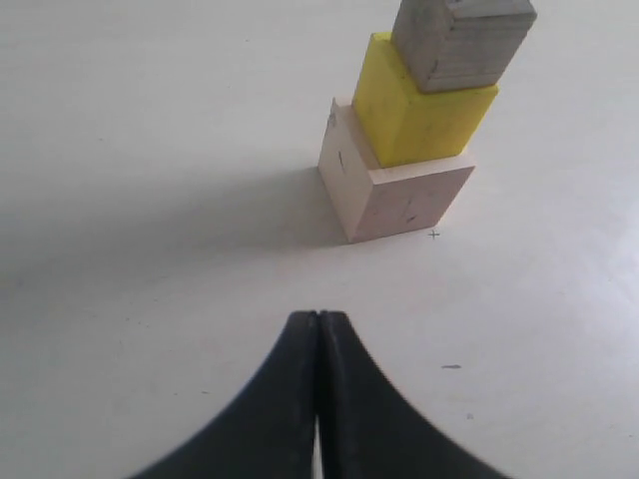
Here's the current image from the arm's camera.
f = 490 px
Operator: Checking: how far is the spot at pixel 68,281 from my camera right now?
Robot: 32.6cm
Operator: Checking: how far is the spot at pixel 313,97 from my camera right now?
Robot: 46.3cm
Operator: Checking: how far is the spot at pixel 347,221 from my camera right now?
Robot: 37.3cm
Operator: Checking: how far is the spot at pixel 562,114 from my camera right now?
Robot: 51.0cm
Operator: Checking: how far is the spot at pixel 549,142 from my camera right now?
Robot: 48.2cm
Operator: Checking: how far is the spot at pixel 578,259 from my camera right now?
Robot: 40.7cm
